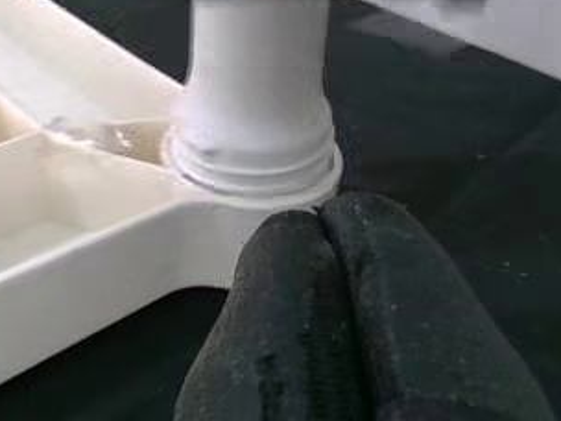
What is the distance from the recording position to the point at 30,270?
0.18m

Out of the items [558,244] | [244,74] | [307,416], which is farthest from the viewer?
[558,244]

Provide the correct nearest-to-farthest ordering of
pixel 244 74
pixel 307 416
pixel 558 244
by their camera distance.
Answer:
pixel 307 416, pixel 244 74, pixel 558 244

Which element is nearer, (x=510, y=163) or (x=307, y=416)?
(x=307, y=416)

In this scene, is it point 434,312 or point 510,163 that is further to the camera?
point 510,163

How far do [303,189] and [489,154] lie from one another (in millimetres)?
140

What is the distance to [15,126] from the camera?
0.23m

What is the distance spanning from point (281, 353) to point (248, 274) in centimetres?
1.5

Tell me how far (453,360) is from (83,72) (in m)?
0.25

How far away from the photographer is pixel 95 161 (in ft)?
0.72

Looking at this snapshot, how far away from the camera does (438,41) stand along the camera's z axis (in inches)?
15.91

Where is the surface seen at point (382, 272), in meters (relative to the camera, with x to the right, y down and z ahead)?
(0.010, 0.006, 0.074)

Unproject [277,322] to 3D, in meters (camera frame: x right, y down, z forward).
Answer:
(0.000, 0.010, 0.069)

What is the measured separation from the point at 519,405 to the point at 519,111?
31.3cm

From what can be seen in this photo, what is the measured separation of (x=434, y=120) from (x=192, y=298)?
0.526ft

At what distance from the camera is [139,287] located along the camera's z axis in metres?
0.21

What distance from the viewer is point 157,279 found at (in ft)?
0.70

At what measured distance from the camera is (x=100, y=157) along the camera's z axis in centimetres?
21.8

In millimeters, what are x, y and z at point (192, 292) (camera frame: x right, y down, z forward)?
(-26, 24, 228)

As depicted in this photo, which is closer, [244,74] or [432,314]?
[432,314]

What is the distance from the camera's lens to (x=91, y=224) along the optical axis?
23.1 cm

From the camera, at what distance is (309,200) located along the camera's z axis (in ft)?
0.68

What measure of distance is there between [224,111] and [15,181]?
7.1cm
